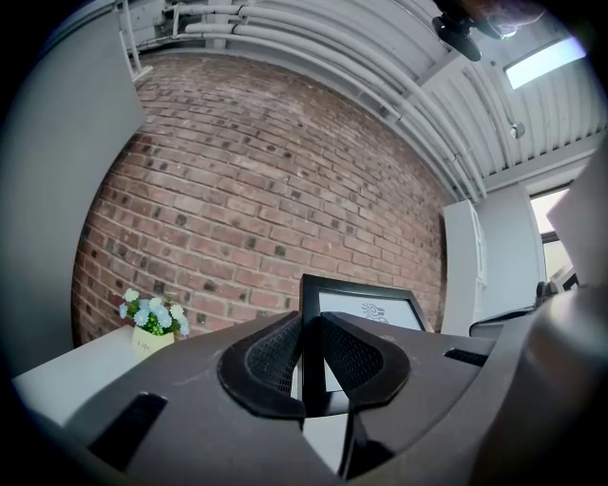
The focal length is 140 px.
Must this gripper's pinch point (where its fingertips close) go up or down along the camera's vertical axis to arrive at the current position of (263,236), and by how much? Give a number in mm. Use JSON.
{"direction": "up", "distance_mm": 73}

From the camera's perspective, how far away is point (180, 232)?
1.255 ft

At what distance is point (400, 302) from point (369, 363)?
11.2 centimetres

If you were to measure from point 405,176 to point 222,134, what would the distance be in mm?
1182

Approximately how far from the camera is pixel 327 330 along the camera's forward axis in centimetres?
9.5

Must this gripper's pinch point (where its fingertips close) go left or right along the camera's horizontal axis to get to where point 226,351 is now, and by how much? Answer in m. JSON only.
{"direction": "left", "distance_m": 0.043}

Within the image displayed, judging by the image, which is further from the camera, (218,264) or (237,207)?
(237,207)

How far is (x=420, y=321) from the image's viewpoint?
127 mm

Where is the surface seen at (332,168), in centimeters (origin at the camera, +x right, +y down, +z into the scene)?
(12.7, -36.0, 64.8)

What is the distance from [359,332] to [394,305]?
94 mm

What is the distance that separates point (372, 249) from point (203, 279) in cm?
70.5

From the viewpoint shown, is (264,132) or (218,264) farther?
(264,132)

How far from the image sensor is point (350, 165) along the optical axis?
0.694 metres

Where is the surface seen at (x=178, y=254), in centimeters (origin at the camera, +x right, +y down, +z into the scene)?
(-41.3, 4.0, 37.2)

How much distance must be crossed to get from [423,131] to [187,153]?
1.752 meters

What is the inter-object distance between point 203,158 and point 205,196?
17.0 centimetres

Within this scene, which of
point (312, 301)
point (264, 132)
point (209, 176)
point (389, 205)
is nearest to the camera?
point (312, 301)

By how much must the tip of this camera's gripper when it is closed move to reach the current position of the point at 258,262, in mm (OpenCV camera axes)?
(-169, 14, 357)

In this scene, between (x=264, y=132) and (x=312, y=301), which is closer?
(x=312, y=301)

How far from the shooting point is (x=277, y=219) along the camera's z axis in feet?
1.683

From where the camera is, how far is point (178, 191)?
0.391 metres

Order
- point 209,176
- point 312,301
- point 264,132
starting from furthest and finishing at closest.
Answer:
point 264,132, point 209,176, point 312,301

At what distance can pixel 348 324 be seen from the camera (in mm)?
82

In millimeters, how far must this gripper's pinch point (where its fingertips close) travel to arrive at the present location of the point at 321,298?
15

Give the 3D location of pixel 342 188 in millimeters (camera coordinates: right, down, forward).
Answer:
(169, -257, 648)

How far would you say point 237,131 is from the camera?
0.498 metres

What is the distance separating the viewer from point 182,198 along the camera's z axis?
0.396 meters
